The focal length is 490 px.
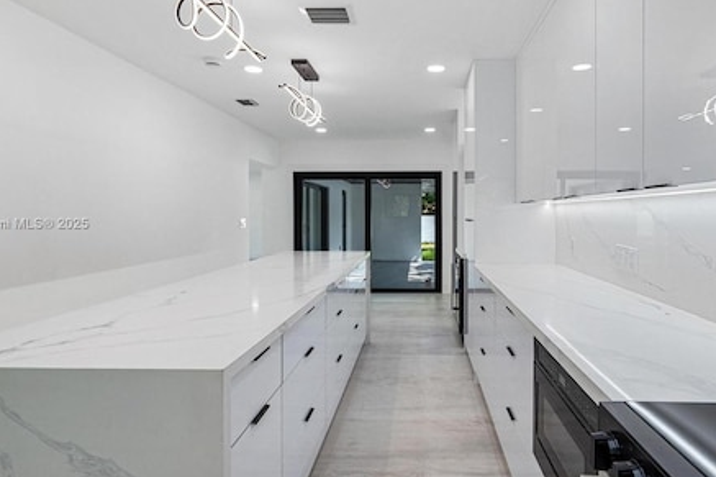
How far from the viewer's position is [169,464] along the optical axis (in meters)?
1.30

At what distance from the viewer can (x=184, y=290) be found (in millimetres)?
2511

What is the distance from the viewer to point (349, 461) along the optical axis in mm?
2623

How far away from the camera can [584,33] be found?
2.03 m

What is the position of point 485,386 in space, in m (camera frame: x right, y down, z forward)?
(0.82, 0.93, 3.06)

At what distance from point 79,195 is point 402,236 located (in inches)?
207

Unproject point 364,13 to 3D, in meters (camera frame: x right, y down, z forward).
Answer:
(0.05, -1.37, 2.94)

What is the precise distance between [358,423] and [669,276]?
2.00m

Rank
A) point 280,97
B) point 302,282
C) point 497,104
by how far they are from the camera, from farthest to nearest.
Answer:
1. point 280,97
2. point 497,104
3. point 302,282

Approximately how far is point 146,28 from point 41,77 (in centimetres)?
73

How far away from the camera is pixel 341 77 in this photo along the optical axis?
4.39 m

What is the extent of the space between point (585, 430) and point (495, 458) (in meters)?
1.58

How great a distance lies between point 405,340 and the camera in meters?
5.04

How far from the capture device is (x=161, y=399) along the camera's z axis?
1.30m

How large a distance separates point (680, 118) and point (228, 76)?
4039 millimetres

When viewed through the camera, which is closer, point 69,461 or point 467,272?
point 69,461

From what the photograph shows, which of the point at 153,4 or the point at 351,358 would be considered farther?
the point at 351,358

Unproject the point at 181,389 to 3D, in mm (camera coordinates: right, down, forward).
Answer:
(-439, 379, 1293)

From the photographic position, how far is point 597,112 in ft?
6.03

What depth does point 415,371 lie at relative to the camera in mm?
4036

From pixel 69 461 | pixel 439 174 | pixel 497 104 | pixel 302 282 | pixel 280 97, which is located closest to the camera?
pixel 69 461

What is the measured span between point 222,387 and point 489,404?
2.12 meters

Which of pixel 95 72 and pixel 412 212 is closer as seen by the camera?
pixel 95 72
